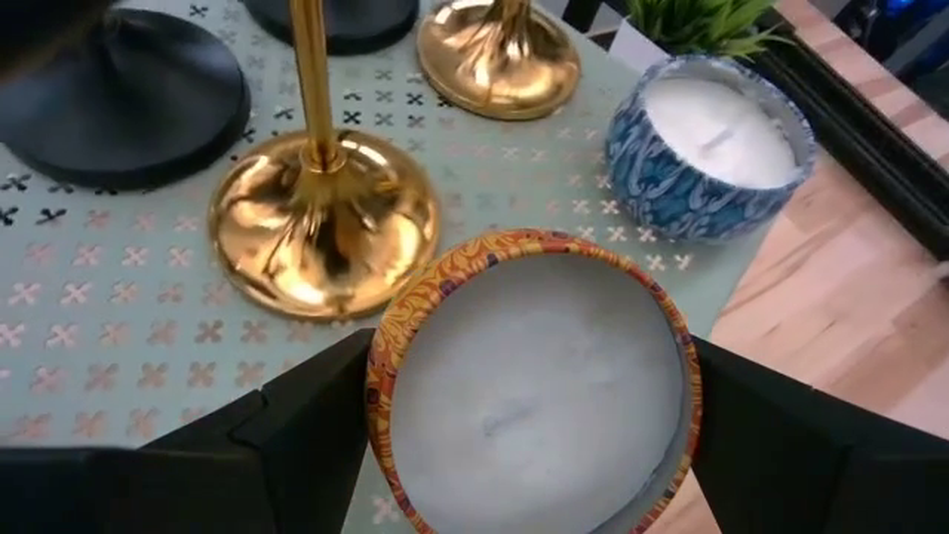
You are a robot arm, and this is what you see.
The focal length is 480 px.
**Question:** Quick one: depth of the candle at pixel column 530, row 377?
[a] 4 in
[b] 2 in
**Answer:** a

